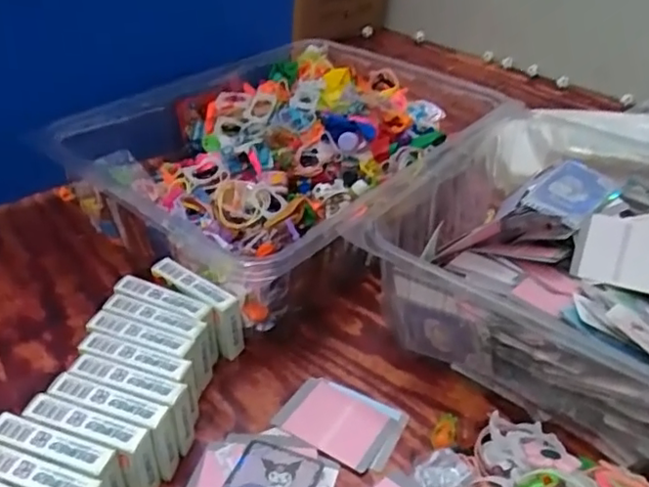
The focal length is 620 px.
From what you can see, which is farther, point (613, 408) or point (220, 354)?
point (220, 354)

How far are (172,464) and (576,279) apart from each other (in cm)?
40.2

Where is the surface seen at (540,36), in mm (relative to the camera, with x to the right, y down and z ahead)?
(502, -479, 1462)

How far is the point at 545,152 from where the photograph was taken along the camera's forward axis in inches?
30.49

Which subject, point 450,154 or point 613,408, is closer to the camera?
point 613,408

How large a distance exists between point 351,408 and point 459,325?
0.386 ft

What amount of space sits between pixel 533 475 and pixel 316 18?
1.032m

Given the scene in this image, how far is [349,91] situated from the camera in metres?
0.770

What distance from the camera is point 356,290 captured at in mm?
648

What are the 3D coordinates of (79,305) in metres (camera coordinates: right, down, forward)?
(-0.243, 0.062, 0.611)

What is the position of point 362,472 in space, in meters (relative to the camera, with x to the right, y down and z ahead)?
(0.029, 0.178, 0.479)

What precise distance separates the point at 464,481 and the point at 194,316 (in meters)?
0.250

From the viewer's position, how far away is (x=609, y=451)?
1.612ft

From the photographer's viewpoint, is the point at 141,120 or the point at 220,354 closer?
the point at 220,354

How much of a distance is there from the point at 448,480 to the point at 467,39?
1227 mm

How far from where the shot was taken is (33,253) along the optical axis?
0.650m

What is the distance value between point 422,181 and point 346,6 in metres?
0.777

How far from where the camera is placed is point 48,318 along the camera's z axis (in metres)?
0.604

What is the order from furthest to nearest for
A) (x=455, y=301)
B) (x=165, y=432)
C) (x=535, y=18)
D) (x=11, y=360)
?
(x=535, y=18) → (x=11, y=360) → (x=455, y=301) → (x=165, y=432)

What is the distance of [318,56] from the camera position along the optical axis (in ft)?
2.851

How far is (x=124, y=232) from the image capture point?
662 millimetres

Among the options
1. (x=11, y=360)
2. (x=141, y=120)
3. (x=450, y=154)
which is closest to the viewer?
(x=11, y=360)

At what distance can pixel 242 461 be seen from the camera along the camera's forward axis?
0.477 meters
